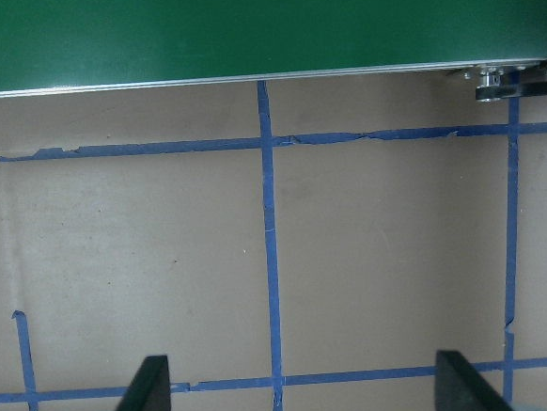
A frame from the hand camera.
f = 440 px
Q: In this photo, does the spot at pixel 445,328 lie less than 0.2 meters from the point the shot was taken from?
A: No.
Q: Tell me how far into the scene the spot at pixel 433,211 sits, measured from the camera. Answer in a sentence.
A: The distance from the camera to the spot at pixel 433,211 is 0.432 meters.
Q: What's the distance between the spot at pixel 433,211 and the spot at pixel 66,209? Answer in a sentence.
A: The straight-line distance between the spot at pixel 433,211 and the spot at pixel 66,209 is 0.356 meters.
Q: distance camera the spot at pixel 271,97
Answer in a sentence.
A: In camera coordinates, the spot at pixel 271,97 has a depth of 0.409 meters.
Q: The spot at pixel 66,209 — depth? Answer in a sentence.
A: The scene depth at the spot at pixel 66,209 is 0.415 meters.
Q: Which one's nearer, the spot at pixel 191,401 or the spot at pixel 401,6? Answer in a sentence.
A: Out of the spot at pixel 191,401 and the spot at pixel 401,6, closest to the camera is the spot at pixel 401,6.
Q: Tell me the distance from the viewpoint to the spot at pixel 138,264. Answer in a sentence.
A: From where the picture was taken, the spot at pixel 138,264 is about 0.426 meters away.
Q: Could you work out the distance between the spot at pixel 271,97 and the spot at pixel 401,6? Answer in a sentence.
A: The 3D distance between the spot at pixel 271,97 and the spot at pixel 401,6 comes to 0.135 meters.
